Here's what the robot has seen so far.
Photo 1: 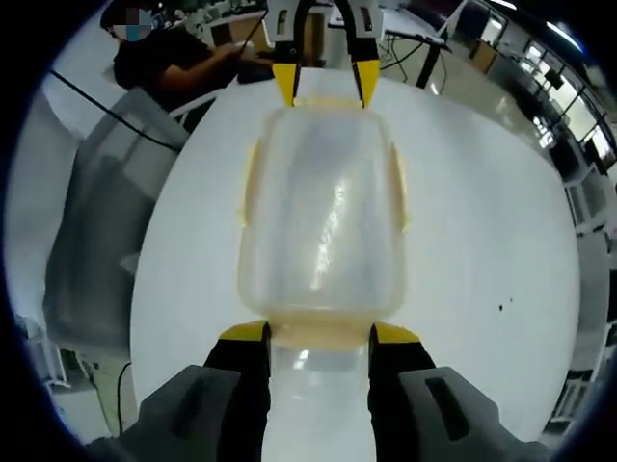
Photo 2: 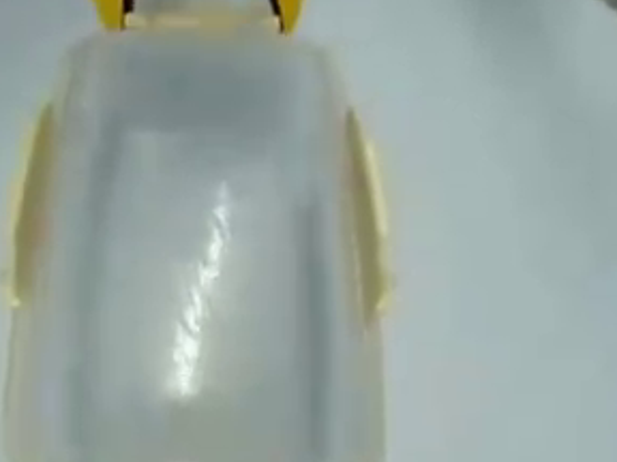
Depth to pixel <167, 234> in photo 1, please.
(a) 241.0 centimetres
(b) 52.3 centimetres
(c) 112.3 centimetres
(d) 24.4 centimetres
(d) 24.4 centimetres
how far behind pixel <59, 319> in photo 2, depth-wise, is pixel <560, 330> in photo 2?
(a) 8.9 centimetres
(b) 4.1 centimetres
(a) 8.9 centimetres
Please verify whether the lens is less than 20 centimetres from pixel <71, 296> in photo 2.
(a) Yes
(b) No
(a) Yes
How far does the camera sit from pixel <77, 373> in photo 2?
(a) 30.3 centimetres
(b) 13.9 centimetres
(b) 13.9 centimetres
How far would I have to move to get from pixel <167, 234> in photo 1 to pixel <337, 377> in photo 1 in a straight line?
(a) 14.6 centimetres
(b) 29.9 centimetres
(b) 29.9 centimetres
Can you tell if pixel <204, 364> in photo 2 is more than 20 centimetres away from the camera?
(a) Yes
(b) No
(b) No
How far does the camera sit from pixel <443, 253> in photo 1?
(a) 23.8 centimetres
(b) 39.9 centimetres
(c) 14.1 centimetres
(a) 23.8 centimetres
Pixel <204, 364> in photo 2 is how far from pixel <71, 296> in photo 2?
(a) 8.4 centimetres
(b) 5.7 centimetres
(b) 5.7 centimetres
